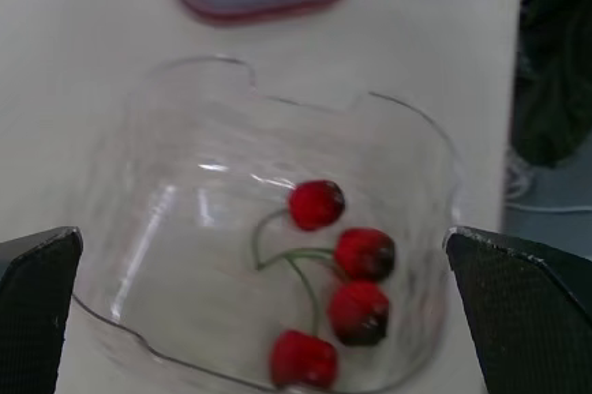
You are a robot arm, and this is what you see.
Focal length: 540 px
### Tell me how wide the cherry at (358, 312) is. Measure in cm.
2.6 centimetres

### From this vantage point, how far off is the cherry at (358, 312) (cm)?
23.9 centimetres

